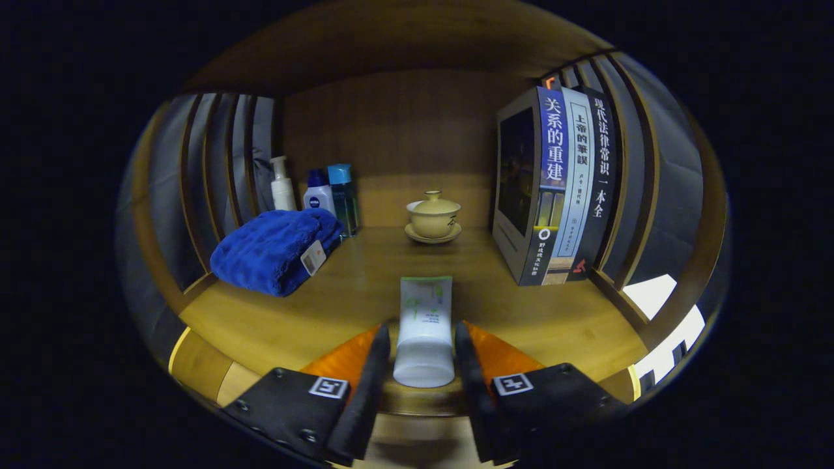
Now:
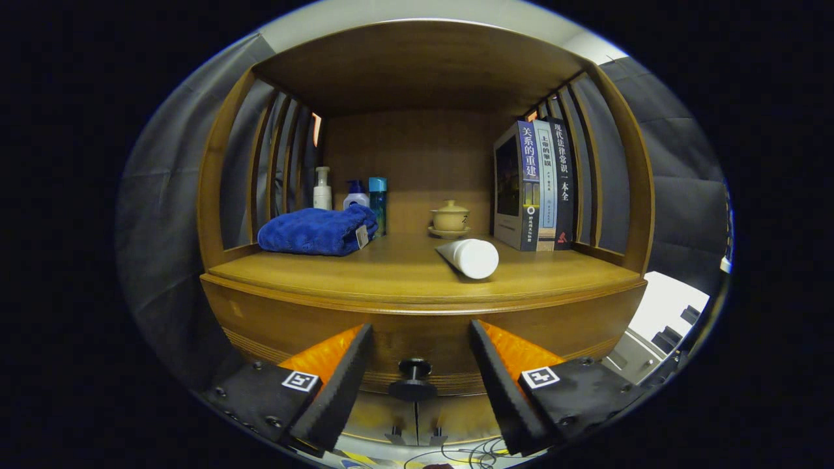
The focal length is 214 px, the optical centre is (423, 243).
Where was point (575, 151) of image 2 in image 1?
[622, 140]
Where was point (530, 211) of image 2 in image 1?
[543, 235]
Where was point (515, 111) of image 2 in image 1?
[529, 72]
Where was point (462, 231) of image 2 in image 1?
[447, 236]
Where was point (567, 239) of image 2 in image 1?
[586, 267]
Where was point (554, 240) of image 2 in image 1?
[568, 271]
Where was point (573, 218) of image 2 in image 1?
[603, 238]
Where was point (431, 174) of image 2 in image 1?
[411, 154]
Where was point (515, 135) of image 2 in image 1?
[532, 107]
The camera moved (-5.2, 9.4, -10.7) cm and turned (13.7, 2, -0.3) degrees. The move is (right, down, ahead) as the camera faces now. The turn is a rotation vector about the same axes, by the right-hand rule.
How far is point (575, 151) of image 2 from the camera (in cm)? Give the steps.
Same point in image 1: (622, 140)
Lens distortion: too large to triangulate
Estimated depth ≈ 26.4 cm
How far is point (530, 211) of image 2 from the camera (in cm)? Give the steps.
Same point in image 1: (543, 235)
Lens distortion: too large to triangulate
Estimated depth ≈ 30.0 cm
